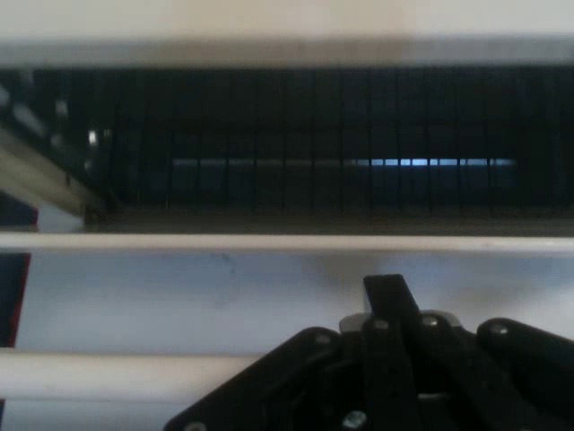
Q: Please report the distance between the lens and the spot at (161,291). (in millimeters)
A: The spot at (161,291) sits about 460 millimeters away.
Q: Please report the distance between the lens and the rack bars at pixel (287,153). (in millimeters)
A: The rack bars at pixel (287,153) sits about 471 millimeters away.
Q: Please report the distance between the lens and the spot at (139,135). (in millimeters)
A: The spot at (139,135) sits about 448 millimeters away.
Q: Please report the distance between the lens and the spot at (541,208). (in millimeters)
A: The spot at (541,208) sits about 454 millimeters away.
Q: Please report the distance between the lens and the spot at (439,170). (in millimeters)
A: The spot at (439,170) sits about 465 millimeters away.
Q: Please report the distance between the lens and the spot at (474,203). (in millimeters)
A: The spot at (474,203) sits about 457 millimeters away.
